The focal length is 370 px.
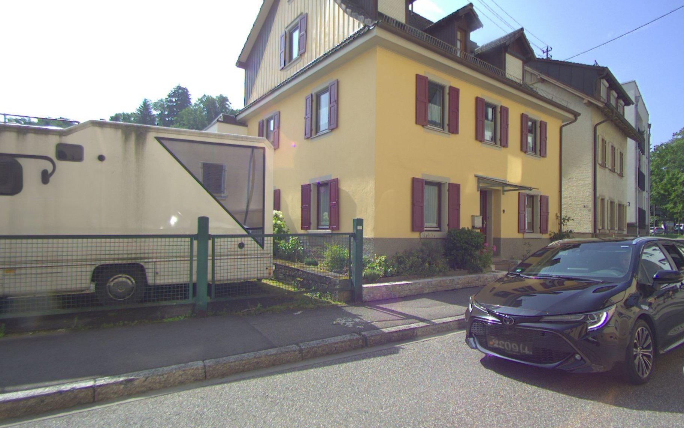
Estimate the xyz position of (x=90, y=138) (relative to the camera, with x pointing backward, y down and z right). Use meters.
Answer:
(-6.26, -1.22, -4.22)

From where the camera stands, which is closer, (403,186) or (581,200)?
(403,186)

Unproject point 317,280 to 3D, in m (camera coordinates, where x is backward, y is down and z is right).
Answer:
(-7.75, 1.33, -0.51)

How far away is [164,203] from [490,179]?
28.9 ft

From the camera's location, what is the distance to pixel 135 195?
21.6 feet

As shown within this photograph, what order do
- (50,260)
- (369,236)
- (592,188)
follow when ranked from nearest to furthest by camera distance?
(50,260) → (369,236) → (592,188)

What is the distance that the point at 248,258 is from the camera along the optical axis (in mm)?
7452

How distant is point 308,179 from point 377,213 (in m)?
3.14

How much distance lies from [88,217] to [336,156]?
5862mm

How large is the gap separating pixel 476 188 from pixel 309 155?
17.3ft

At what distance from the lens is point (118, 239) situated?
6.43 m

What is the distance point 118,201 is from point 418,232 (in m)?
6.83

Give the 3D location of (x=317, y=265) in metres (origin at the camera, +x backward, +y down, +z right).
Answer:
(-8.61, 1.16, -0.57)

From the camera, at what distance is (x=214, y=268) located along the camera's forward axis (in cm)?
719

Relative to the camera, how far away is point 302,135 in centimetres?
1165

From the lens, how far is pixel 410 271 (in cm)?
884

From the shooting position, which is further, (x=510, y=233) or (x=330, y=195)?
(x=510, y=233)

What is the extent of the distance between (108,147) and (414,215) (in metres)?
6.90

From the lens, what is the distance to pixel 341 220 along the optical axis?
9.91 metres

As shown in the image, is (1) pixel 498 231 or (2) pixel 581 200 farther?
(2) pixel 581 200

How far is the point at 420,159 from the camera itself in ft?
32.9

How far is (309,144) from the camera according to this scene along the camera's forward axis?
1134 cm

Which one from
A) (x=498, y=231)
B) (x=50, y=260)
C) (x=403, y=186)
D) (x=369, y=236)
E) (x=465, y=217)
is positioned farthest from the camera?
(x=498, y=231)
